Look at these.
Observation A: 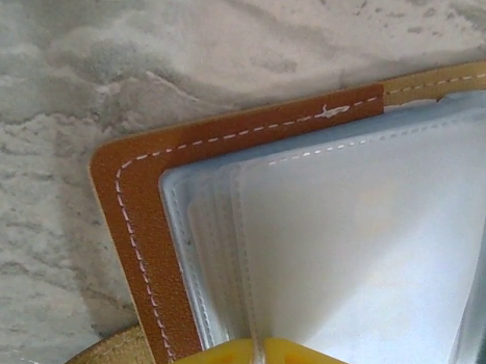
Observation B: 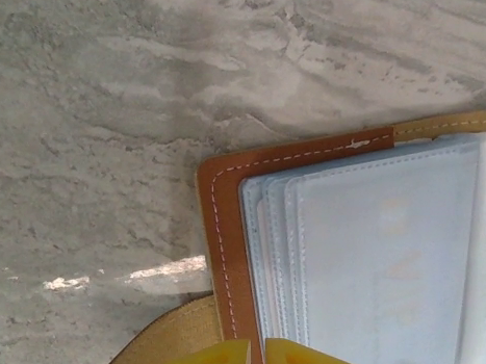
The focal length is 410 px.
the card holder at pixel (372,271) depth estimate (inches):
4.6
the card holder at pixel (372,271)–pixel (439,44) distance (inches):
2.6
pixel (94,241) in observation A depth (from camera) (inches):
3.1
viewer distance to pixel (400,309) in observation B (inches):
4.8
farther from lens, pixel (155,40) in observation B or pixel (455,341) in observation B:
pixel (455,341) in observation B
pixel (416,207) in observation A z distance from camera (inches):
3.3
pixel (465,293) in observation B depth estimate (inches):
5.1
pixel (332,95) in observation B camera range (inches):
4.4
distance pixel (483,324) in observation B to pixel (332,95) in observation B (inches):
3.8
